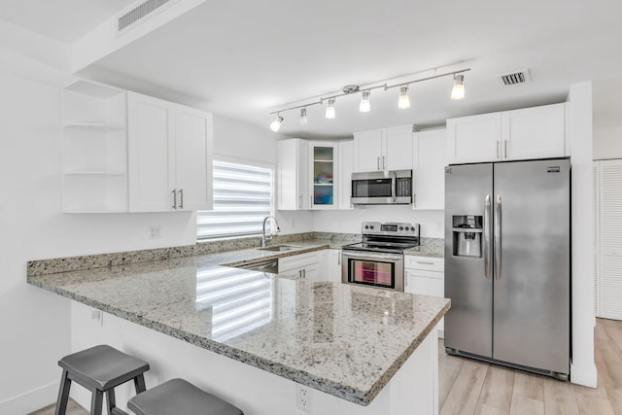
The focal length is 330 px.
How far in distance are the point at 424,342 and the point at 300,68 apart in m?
1.87

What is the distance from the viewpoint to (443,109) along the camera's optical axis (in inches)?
129

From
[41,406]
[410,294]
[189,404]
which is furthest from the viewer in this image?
[41,406]

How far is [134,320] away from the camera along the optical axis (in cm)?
144

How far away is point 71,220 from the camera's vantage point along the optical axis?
2.44 m

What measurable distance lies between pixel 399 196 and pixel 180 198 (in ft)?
7.96

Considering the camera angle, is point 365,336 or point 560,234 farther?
point 560,234

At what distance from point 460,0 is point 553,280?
2301mm

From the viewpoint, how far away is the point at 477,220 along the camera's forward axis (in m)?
3.04

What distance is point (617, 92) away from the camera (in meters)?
2.87

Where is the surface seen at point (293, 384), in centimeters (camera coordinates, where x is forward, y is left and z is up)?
(125, 6, -66)

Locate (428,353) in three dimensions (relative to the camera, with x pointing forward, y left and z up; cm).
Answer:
(150, -53, -66)

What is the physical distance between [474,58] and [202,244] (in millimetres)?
2835

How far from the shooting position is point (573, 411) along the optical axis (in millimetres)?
2305

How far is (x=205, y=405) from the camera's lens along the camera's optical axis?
128cm

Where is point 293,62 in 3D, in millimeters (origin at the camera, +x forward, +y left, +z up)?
(2227, 114, 969)

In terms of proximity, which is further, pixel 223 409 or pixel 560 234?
pixel 560 234

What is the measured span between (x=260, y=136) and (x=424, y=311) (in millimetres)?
3218

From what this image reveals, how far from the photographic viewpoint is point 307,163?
4453mm

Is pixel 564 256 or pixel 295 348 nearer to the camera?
pixel 295 348

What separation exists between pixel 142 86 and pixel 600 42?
3.13 m

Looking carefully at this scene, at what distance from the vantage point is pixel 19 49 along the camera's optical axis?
216cm

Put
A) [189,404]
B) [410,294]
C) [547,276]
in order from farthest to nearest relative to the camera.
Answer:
[547,276]
[410,294]
[189,404]
